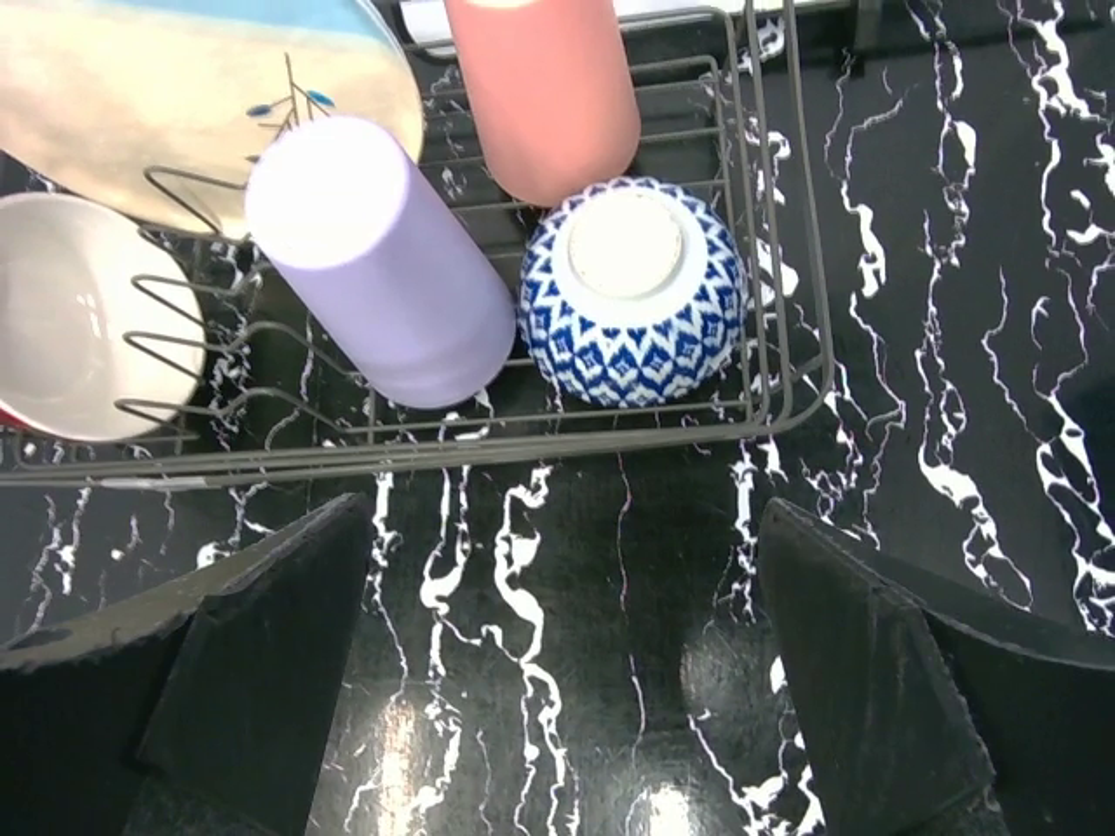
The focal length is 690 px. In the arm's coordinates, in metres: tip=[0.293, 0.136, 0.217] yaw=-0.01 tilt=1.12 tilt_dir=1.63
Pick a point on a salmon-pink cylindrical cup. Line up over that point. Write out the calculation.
Salmon-pink cylindrical cup: at (544, 61)
Going straight down, the gripper lands at: (621, 559)
Gap right in the image ≈ -0.016 m
Gap up in the image ≈ 0.189 m
Image right, in the arm's axes = (cos(yaw), sin(yaw)) = (cos(-0.01), sin(-0.01)) = (1.000, -0.010)
Image up, in the arm's axes = (-sin(yaw), cos(yaw)) = (0.010, 1.000)
Move = gap right × image right + gap up × image up = -0.016 × (1.000, -0.010) + 0.189 × (0.010, 1.000) = (-0.014, 0.189) m
New position = tip + move = (0.293, 0.136) + (-0.014, 0.189) = (0.279, 0.325) m
Length of the move = √((-0.014)² + 0.189²) = 0.190 m
Lined up to begin with (within 0.02 m)? 0.190 ≥ 0.02, so no
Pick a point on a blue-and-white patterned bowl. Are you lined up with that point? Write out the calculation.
Blue-and-white patterned bowl: at (633, 291)
Going straight down, the gripper lands at: (621, 559)
Gap right in the image ≈ 0.014 m
Gap up in the image ≈ 0.109 m
Image right, in the arm's axes = (cos(yaw), sin(yaw)) = (cos(-0.01), sin(-0.01)) = (1.000, -0.010)
Image up, in the arm's axes = (-sin(yaw), cos(yaw)) = (0.010, 1.000)
Move = gap right × image right + gap up × image up = 0.014 × (1.000, -0.010) + 0.109 × (0.010, 1.000) = (0.015, 0.109) m
New position = tip + move = (0.293, 0.136) + (0.015, 0.109) = (0.308, 0.245) m
Length of the move = √(0.015² + 0.109²) = 0.110 m
Lined up (within 0.02 m)? 0.110 ≥ 0.02, so no
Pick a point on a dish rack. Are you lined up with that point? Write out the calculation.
Dish rack: at (281, 410)
Going straight down, the gripper lands at: (621, 559)
Gap right in the image ≈ -0.190 m
Gap up in the image ≈ 0.086 m
Image right, in the arm's axes = (cos(yaw), sin(yaw)) = (cos(-0.01), sin(-0.01)) = (1.000, -0.010)
Image up, in the arm's axes = (-sin(yaw), cos(yaw)) = (0.010, 1.000)
Move = gap right × image right + gap up × image up = -0.190 × (1.000, -0.010) + 0.086 × (0.010, 1.000) = (-0.189, 0.088) m
New position = tip + move = (0.293, 0.136) + (-0.189, 0.088) = (0.104, 0.224) m
Length of the move = √((-0.189)² + 0.088²) = 0.208 m
Lined up (within 0.02 m)? 0.208 ≥ 0.02, so no
